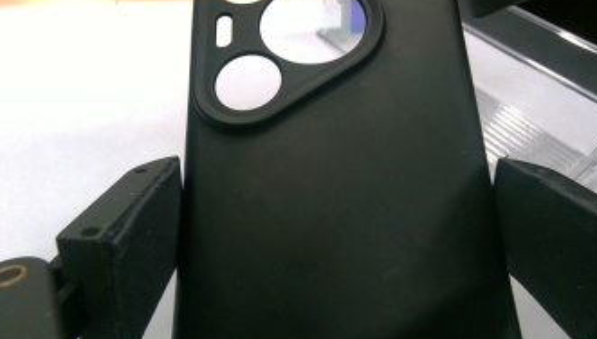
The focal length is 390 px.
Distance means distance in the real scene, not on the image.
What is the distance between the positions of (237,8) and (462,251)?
0.088 m

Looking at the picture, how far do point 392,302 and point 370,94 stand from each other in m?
0.049

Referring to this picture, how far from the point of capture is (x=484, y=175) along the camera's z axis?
0.298ft

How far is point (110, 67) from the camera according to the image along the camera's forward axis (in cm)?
26.8

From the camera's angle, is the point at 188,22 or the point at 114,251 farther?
the point at 188,22

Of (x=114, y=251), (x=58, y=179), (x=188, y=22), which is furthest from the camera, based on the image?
(x=188, y=22)

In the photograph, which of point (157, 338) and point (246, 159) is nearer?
point (246, 159)

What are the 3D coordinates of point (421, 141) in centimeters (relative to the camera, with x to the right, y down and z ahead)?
(2.9, -0.7, 9.3)

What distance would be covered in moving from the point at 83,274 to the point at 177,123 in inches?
7.28

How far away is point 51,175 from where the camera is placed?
191 millimetres

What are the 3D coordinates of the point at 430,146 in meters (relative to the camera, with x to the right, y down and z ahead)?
(0.031, -0.005, 0.092)

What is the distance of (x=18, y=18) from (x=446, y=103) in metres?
0.326

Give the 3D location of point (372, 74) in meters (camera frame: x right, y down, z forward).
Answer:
(0.019, -0.024, 0.099)

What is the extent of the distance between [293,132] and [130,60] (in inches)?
9.07

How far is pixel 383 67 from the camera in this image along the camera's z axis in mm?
99

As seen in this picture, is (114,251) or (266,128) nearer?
(114,251)

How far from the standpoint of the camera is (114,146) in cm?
21.4

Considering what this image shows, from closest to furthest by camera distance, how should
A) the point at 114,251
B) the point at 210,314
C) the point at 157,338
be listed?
1. the point at 114,251
2. the point at 210,314
3. the point at 157,338

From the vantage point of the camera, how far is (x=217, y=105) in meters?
0.099

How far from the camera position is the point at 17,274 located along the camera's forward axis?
0.062 meters

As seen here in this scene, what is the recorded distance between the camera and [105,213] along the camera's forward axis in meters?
0.071

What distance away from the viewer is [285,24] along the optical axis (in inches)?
15.09

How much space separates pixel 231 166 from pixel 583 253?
7.4 centimetres
